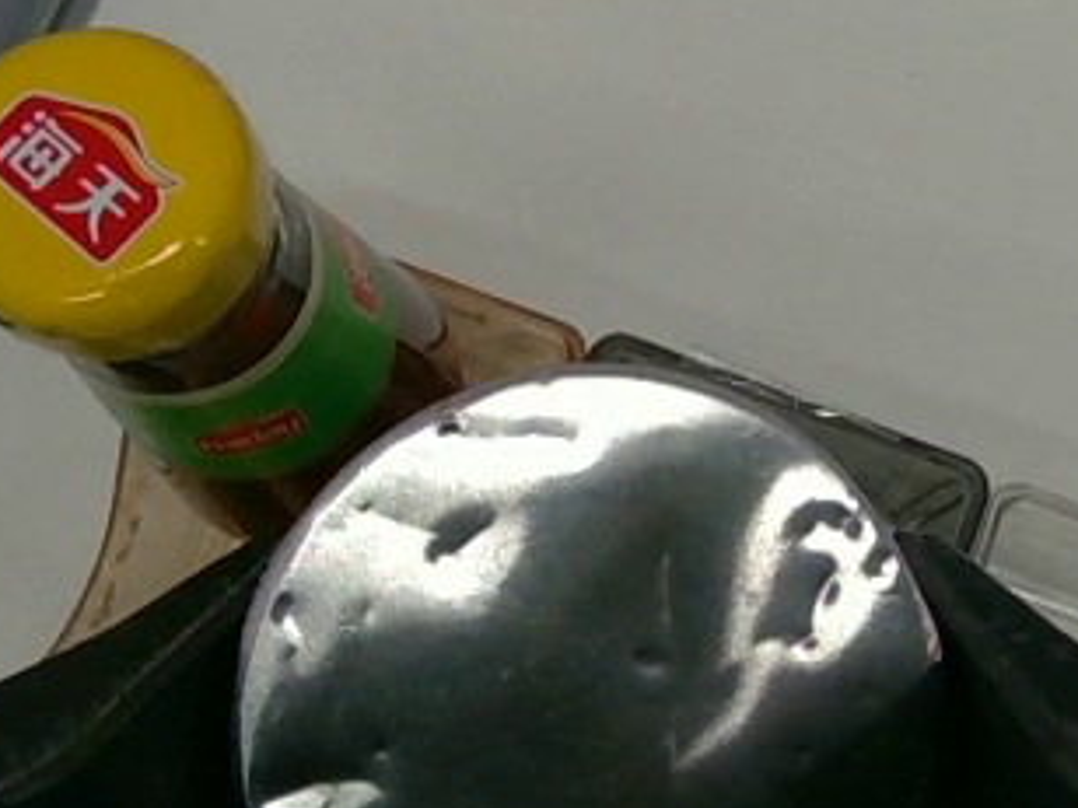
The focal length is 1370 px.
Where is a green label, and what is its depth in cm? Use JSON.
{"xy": [274, 417], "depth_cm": 17.4}
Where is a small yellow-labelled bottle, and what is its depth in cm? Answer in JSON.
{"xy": [103, 204], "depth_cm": 13.2}
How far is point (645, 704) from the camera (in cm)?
10.6
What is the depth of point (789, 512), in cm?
10.8
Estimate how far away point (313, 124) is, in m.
0.34
